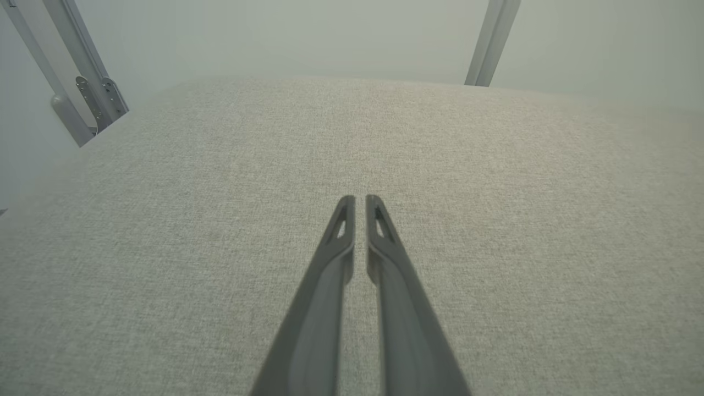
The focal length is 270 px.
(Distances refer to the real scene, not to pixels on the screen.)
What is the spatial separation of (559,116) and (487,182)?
20.2 centimetres

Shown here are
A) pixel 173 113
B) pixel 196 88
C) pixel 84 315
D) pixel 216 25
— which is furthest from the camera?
pixel 216 25

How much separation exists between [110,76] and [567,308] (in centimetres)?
104.7

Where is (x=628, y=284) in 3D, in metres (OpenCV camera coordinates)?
(0.182, 0.066, 0.170)

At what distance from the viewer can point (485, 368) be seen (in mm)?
138

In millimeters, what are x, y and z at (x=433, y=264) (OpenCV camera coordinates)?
(51, 51, 174)

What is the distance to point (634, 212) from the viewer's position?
8.43 inches

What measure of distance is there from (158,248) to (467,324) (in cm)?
19.9

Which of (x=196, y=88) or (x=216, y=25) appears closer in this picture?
(x=196, y=88)

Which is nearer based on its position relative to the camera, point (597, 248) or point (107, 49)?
point (597, 248)

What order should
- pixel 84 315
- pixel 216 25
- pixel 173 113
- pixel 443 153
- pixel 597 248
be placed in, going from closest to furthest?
pixel 84 315, pixel 597 248, pixel 443 153, pixel 173 113, pixel 216 25

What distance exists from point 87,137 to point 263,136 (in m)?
0.687

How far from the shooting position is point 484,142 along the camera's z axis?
0.275 metres

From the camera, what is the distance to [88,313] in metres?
0.143

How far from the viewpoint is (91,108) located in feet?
2.355

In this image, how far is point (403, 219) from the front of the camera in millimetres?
199

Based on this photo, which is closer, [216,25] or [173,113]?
[173,113]

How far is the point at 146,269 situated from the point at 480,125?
331 millimetres

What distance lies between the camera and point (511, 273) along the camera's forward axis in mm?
172

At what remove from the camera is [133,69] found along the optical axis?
69.5cm

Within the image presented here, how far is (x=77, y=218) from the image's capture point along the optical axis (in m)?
0.191

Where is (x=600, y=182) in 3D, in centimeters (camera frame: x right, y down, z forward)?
(22.3, -0.3, 23.8)

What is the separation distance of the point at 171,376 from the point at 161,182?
15.2 cm
